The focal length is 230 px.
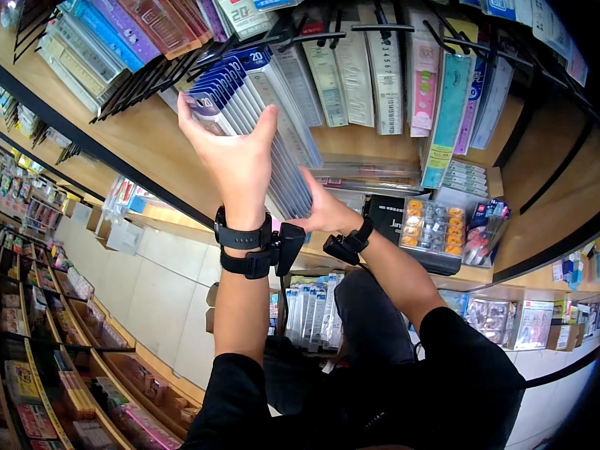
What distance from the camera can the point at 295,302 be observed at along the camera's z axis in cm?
84.0

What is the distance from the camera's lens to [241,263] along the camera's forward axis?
247 mm

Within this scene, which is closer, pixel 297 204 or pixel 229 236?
pixel 229 236

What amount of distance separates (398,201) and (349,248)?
0.908ft

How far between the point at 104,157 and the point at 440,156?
69.1 cm

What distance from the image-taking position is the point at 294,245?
0.29 metres

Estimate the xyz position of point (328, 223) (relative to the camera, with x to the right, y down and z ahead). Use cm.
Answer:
(4.2, -0.2, 34.7)

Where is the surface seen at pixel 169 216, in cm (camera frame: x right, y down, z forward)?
(-55.2, -3.5, 87.1)

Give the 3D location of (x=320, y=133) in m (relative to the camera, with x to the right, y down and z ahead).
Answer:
(0.063, -0.261, 0.625)

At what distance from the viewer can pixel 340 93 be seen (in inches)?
13.96

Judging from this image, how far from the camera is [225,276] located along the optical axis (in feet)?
0.88

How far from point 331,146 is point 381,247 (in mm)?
412

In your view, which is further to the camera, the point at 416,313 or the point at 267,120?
the point at 416,313

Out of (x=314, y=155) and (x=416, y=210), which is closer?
(x=314, y=155)

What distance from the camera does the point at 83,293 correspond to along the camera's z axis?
138.5 centimetres

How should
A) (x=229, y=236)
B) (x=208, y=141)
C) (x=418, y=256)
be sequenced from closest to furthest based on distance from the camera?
(x=208, y=141) < (x=229, y=236) < (x=418, y=256)

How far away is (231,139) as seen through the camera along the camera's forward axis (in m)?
0.21

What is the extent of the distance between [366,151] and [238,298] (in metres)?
0.56

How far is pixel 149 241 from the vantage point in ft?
4.70

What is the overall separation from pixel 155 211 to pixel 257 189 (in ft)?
3.04

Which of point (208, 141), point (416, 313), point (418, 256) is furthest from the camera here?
point (418, 256)

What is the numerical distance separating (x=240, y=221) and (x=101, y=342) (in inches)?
67.01

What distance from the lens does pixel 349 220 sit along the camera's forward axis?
356mm
